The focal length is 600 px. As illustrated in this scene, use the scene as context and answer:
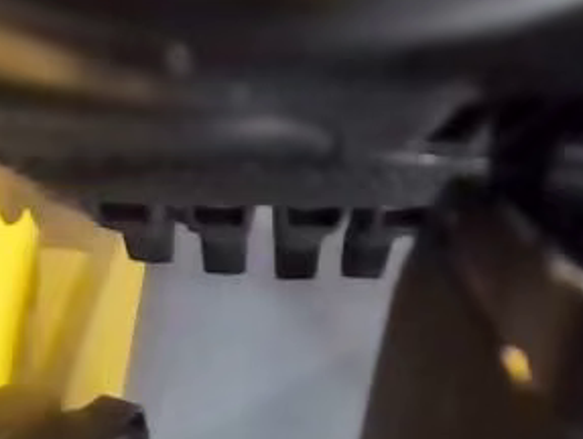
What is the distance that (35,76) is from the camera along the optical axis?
0.172 ft

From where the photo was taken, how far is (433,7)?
0.048 meters

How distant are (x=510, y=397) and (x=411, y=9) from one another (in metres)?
0.030

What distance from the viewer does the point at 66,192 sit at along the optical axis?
0.074 metres

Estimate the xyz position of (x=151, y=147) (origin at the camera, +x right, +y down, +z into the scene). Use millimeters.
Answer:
(-14, -7, 61)

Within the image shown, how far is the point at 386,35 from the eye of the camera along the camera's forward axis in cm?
5.0

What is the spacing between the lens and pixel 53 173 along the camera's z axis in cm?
6.7

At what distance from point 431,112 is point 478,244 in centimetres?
1.3

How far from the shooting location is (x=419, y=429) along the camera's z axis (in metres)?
0.062

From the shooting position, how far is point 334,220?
10.5cm

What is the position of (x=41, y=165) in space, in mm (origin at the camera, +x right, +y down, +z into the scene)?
(-26, -6, 65)

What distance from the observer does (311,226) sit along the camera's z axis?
0.347 feet

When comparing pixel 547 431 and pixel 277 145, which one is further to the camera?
pixel 277 145

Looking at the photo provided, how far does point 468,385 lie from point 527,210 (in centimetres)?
1.7

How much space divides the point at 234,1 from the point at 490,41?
2.0 cm

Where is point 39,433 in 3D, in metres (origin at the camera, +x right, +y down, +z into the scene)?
(-0.061, 0.052, 0.138)

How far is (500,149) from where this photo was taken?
0.062 m
